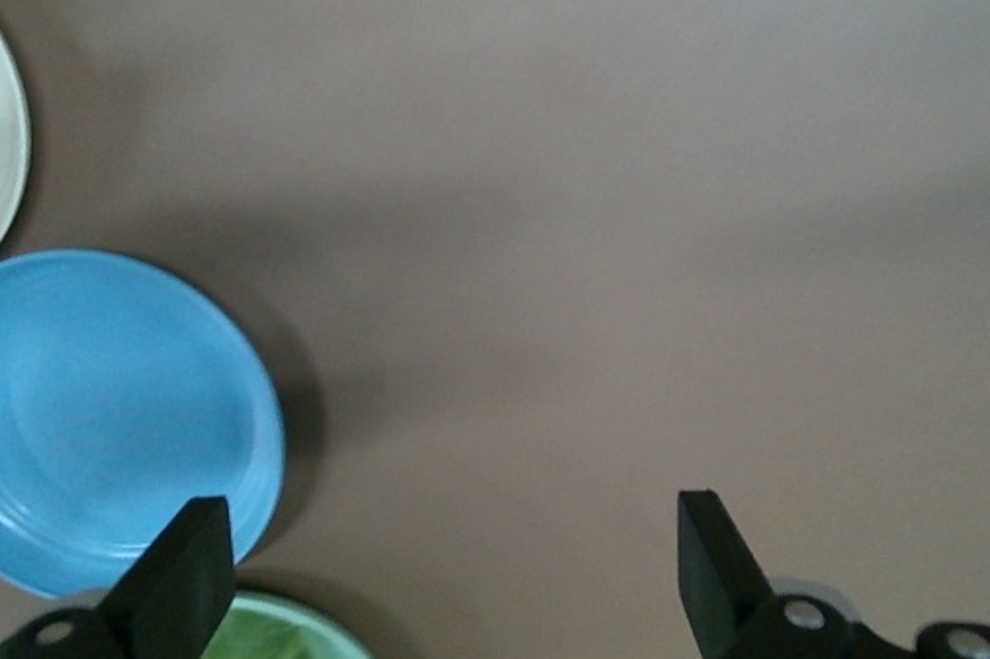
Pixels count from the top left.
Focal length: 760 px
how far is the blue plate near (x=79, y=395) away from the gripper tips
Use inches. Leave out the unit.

12.6

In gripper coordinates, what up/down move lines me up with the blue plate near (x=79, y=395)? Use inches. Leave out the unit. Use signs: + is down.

2.2

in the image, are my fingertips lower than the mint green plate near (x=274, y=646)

no

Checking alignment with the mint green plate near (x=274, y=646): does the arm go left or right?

left

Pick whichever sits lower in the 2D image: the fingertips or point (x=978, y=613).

point (x=978, y=613)

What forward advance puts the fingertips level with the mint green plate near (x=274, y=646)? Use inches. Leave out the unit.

8.9

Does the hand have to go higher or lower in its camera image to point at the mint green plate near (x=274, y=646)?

down

